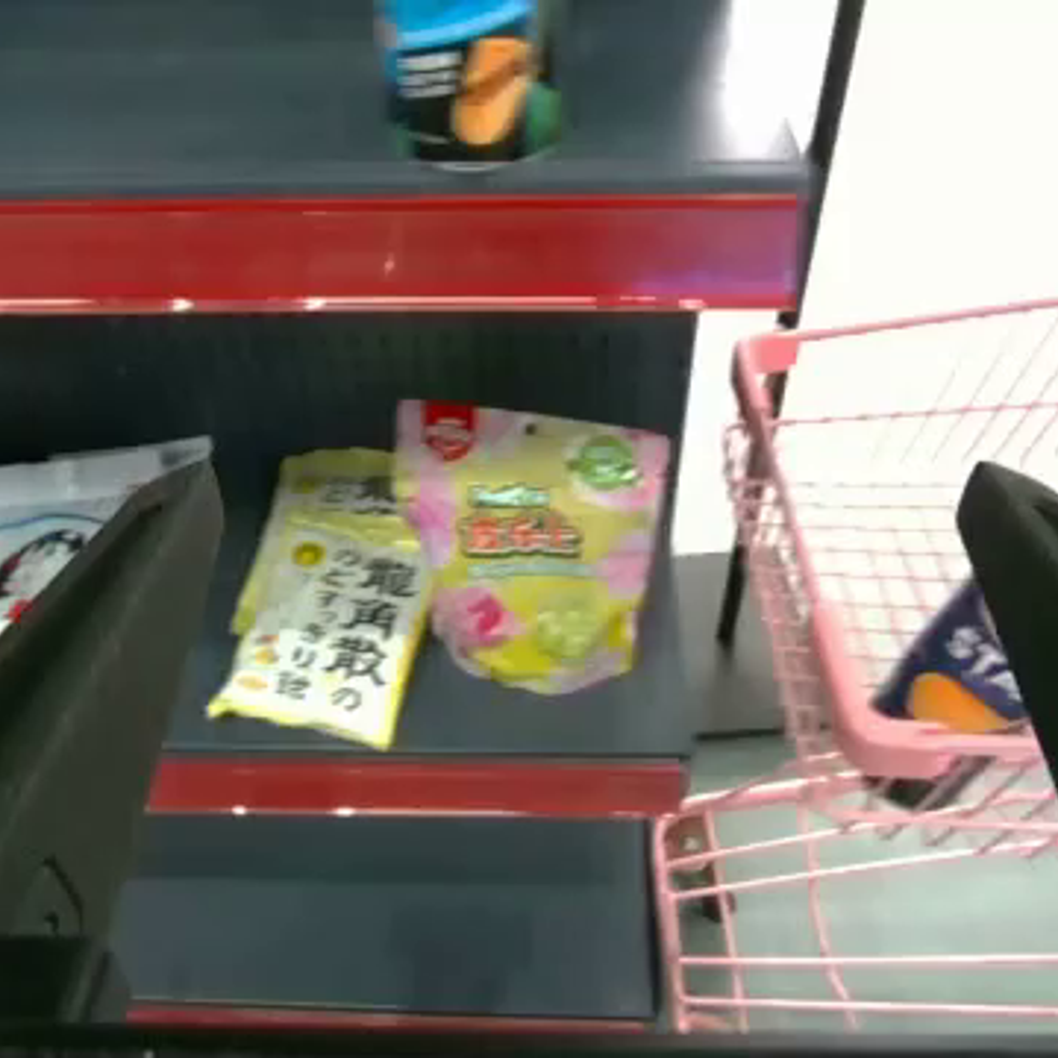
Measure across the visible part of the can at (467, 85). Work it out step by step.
True size: about 5.6 cm
Endpoints: (389, 85), (553, 85)
Apparent size = 553 - 389 = 164 px
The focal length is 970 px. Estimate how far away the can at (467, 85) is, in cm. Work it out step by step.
Depth = focal length * true size / apparent size = 970 * 5.6 / 164 = 33.1 cm
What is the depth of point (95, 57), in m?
0.44
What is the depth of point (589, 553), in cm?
60.2
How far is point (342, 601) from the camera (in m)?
0.71
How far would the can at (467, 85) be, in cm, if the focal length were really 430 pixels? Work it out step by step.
Depth = focal length * true size / apparent size = 430 * 5.6 / 164 = 14.7 cm
